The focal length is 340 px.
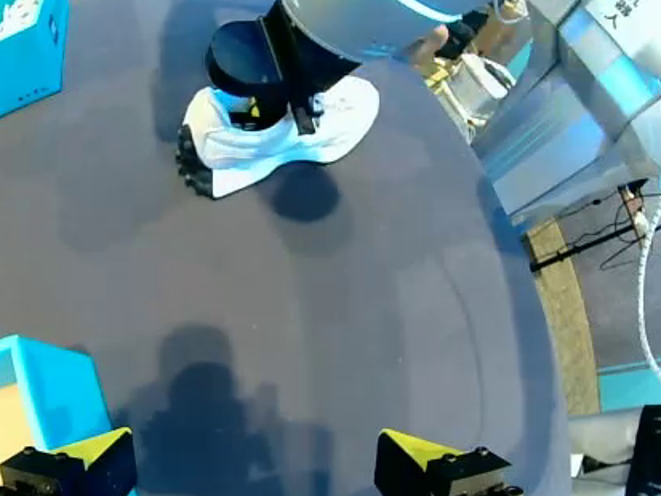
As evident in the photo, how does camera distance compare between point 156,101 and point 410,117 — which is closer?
point 156,101

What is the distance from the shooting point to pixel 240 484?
26.0 cm

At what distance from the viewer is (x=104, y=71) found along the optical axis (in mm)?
393

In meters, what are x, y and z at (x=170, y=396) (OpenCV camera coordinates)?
(-0.149, 0.138, 0.271)

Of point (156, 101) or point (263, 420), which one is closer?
point (263, 420)

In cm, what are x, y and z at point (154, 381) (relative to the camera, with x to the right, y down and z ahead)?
(-16.5, 12.5, 27.0)

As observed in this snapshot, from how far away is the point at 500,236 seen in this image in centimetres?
51.4

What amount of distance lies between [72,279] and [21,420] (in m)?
0.164

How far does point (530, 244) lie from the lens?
1489 millimetres

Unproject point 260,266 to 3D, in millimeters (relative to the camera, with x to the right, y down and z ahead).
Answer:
(-74, 19, 352)

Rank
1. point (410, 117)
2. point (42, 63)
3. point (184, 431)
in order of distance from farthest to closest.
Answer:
point (410, 117) → point (42, 63) → point (184, 431)

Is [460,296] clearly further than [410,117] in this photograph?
No

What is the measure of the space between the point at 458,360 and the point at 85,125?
0.579 meters

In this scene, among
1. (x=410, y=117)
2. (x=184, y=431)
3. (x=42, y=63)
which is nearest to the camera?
(x=184, y=431)

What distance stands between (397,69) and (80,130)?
561mm

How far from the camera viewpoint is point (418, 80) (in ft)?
2.000

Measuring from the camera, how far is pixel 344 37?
182 millimetres

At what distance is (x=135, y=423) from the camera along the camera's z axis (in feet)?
0.812

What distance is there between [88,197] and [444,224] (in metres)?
0.462

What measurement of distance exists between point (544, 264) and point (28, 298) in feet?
5.308

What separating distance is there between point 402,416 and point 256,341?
18.8 centimetres

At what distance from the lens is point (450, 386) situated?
38.2 centimetres

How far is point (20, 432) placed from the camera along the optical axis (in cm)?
19.0
